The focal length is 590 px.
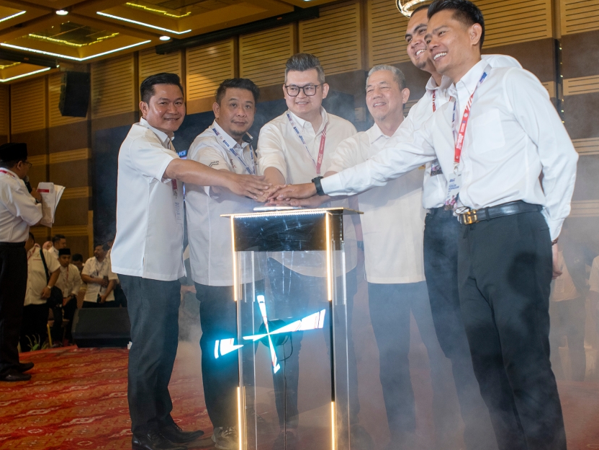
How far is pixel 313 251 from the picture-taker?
1.75 m

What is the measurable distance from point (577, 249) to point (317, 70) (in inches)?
134

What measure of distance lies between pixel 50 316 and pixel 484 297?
626cm

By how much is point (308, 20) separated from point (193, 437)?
5.21 metres

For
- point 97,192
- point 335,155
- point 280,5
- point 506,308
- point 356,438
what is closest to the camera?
point 506,308

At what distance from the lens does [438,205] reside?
2084 millimetres

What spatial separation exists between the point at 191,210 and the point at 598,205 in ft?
13.1

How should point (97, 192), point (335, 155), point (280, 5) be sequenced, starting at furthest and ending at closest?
point (97, 192) → point (280, 5) → point (335, 155)

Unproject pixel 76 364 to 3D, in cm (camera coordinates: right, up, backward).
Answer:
(-167, -105, -452)

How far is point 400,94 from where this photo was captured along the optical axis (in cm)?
234

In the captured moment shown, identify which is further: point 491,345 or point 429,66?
point 429,66

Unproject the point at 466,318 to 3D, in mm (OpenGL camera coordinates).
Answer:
(509, -284, -1794)

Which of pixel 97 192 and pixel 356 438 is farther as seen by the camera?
pixel 97 192

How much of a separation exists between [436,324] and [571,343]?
9.39ft

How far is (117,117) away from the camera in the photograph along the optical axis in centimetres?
851

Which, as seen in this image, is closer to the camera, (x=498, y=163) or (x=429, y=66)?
(x=498, y=163)

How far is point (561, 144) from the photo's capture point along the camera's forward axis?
164cm

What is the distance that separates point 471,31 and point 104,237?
7452 millimetres

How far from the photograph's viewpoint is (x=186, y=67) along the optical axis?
304 inches

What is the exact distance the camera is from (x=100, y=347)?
5.32 m

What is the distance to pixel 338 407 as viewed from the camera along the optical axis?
174 centimetres

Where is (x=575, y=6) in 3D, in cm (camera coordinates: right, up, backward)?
(243, 192, -515)

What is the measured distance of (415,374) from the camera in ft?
10.8
